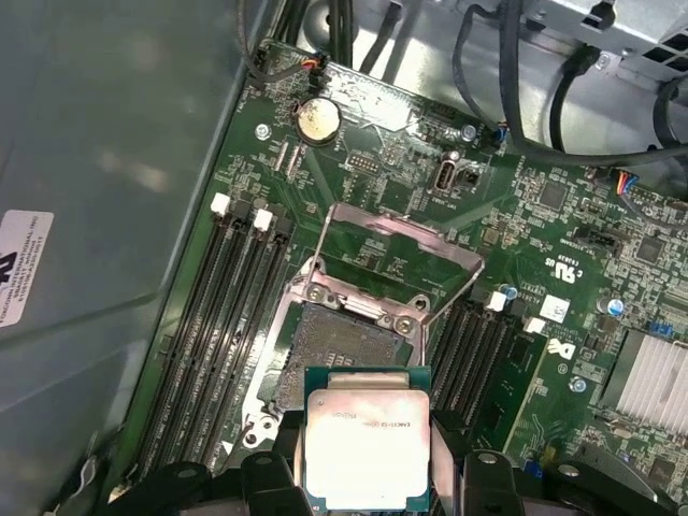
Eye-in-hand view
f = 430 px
Weighing the open motherboard socket at pixel (339, 342) against the cpu at pixel (369, 443) for camera distance, the nearer is the cpu.
Between the surface at (173, 497) and the surface at (590, 354), the one lying at greater depth is the surface at (590, 354).
In this image, the depth of the surface at (597, 403) is roughly 22.2 cm.
Of the surface at (334, 457) and the surface at (448, 149), the one farther from the camera is the surface at (448, 149).
The distance between the lens and the surface at (257, 317) is 21.2 cm.
The depth of the surface at (52, 314) is 12.3 cm.
